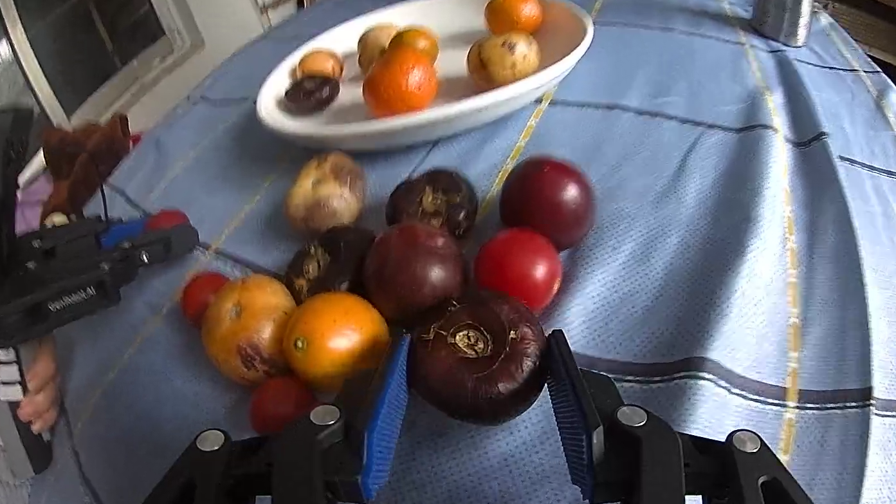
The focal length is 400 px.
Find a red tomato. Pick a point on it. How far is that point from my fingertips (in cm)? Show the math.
Where the fingertips would meet: at (483, 350), depth: about 12.9 cm
Red tomato: at (518, 264), depth: about 13.5 cm
Ahead = object depth - fingertip depth = 13.5 - 12.9 = 0.6 cm
Right of the fingertips: about 1.2 cm
Down from the fingertips: about -2.8 cm
Distance = sqrt(ahead^2 + right^2 + down^2) = sqrt(0.6^2 + 1.2^2 + (-2.8)^2) = 3.1 cm
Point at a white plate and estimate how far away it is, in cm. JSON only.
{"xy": [454, 15], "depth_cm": 34.2}
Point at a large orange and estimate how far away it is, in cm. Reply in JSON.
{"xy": [336, 335], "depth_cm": 11.4}
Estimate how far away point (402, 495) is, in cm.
10.6
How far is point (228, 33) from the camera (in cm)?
110.9
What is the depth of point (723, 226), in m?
0.15
